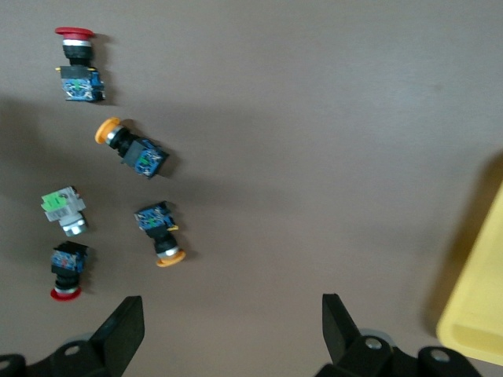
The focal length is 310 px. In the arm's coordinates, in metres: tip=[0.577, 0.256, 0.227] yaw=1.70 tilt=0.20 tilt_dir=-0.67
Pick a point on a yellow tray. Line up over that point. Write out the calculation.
Yellow tray: pixel (470, 323)
Where the gripper would land: (268, 191)
Offset right in the image: about 0.266 m
Offset up in the image: about -0.176 m
Image right, in the arm's axes = (cos(yaw), sin(yaw)) = (cos(1.70), sin(1.70)) = (-0.129, 0.992)
Image up, in the arm's axes = (-sin(yaw), cos(yaw)) = (-0.992, -0.129)
Move = offset right * image right + offset up * image up = 0.266 * (-0.129, 0.992) + (-0.176) * (-0.992, -0.129) = (0.140, 0.287) m
Goal = tip + move = (0.577, 0.256) + (0.140, 0.287) = (0.717, 0.543) m
Distance to move = sqrt(0.140^2 + 0.287^2) = 0.319 m
Lined up to begin with (within 0.02 m)? 0.319 >= 0.02, so no
